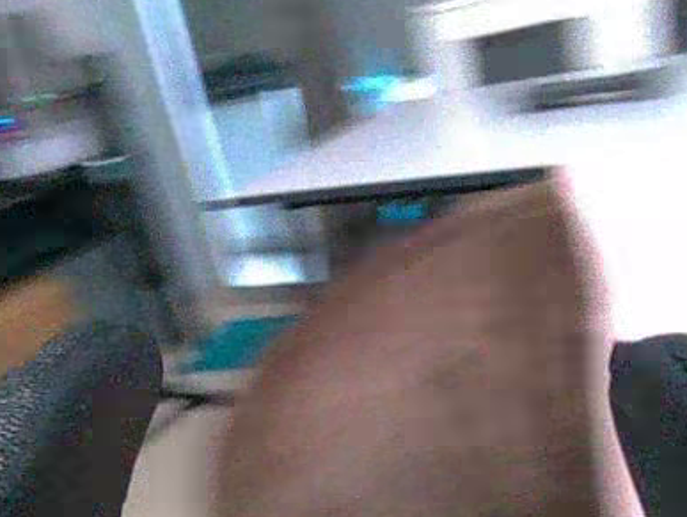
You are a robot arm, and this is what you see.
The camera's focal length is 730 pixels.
The scene depth at the spot at (508, 174) is 0.824 meters.
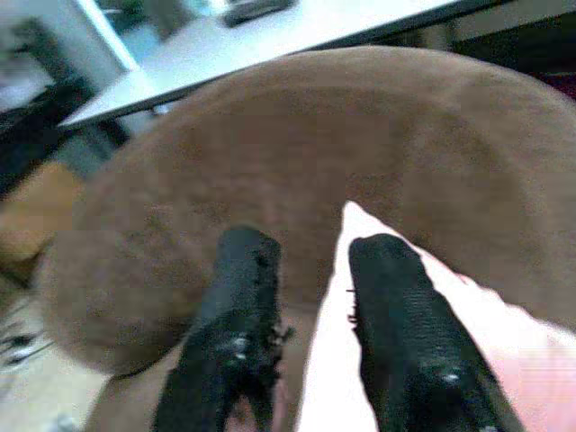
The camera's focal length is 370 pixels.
The scene depth at the spot at (169, 219) is 0.603 meters.
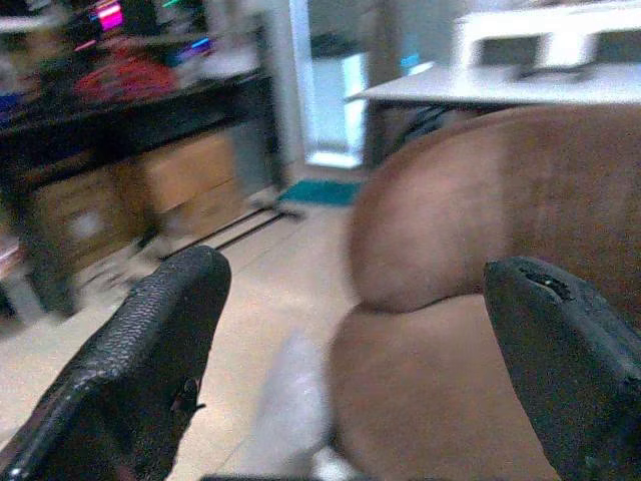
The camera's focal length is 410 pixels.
The scene depth at the spot at (396, 245) is 0.761 meters.
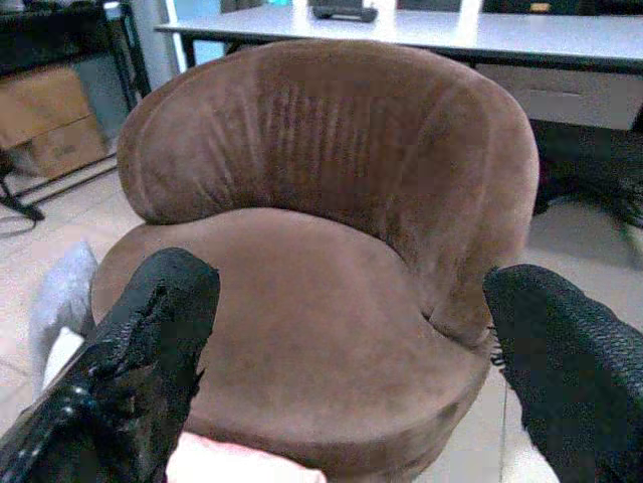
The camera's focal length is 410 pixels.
The scene depth at the spot at (166, 239) is 0.852 meters.
